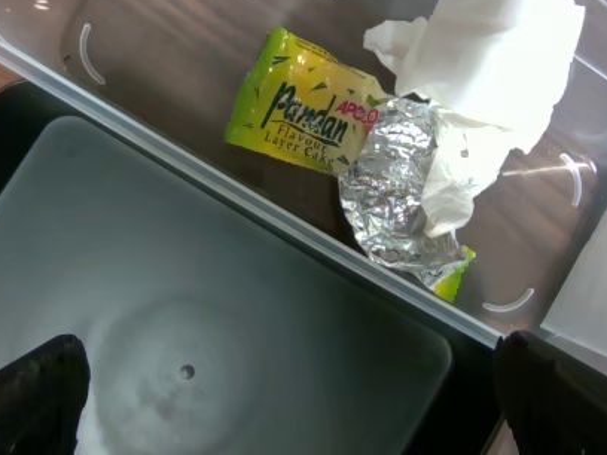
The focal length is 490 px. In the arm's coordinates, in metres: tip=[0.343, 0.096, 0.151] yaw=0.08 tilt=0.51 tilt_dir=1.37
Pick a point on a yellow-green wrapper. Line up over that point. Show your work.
Yellow-green wrapper: at (305, 115)
Going straight down, the gripper lands at: (244, 264)
Gap right in the picture ≈ 0.025 m
Gap up in the picture ≈ 0.072 m
Picture right, in the arm's axes = (cos(yaw), sin(yaw)) = (cos(0.08), sin(0.08)) = (0.997, 0.080)
Picture up, in the arm's axes = (-sin(yaw), cos(yaw)) = (-0.080, 0.997)
Move = gap right × picture right + gap up × picture up = 0.025 × (0.997, 0.080) + 0.072 × (-0.080, 0.997) = (0.019, 0.074) m
New position = tip + move = (0.343, 0.096) + (0.019, 0.074) = (0.362, 0.170) m
Length of the move = √(0.019² + 0.074²) = 0.076 m
Lined up already (within 0.02 m)? 0.076 ≥ 0.02, so no
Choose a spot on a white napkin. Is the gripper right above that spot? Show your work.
White napkin: at (484, 58)
Going straight down, the gripper lands at: (244, 264)
Gap right in the picture ≈ 0.093 m
Gap up in the picture ≈ 0.092 m
Picture right, in the arm's axes = (cos(yaw), sin(yaw)) = (cos(0.08), sin(0.08)) = (0.997, 0.080)
Picture up, in the arm's axes = (-sin(yaw), cos(yaw)) = (-0.080, 0.997)
Move = gap right × picture right + gap up × picture up = 0.093 × (0.997, 0.080) + 0.092 × (-0.080, 0.997) = (0.085, 0.099) m
New position = tip + move = (0.343, 0.096) + (0.085, 0.099) = (0.428, 0.195) m
Length of the move = √(0.085² + 0.099²) = 0.130 m
Lined up (within 0.02 m)? 0.130 ≥ 0.02, so no
